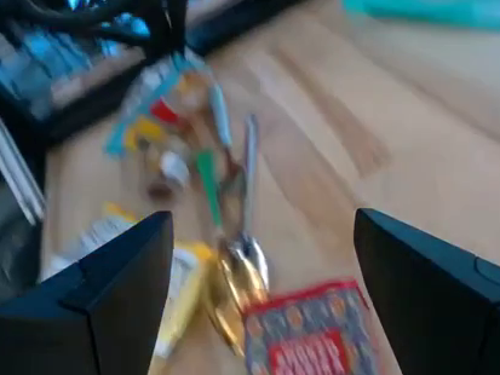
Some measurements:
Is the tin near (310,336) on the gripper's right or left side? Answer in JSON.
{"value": "right"}
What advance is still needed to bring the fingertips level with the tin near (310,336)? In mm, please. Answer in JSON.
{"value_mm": 54}
